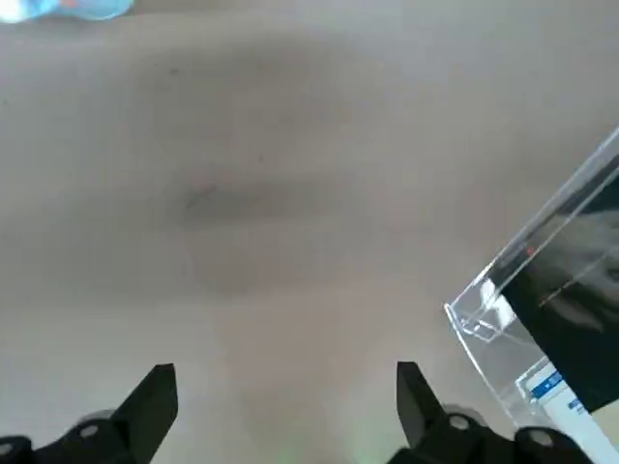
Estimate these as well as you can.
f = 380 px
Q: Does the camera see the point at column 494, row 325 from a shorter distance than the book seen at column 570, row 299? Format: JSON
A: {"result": false}
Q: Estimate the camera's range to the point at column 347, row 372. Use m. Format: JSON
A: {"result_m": 0.477}
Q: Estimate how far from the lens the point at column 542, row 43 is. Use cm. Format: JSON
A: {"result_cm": 29.6}
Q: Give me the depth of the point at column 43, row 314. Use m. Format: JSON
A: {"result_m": 0.445}
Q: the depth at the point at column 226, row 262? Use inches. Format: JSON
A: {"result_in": 15.8}
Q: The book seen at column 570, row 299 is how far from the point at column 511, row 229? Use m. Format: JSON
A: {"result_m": 0.087}
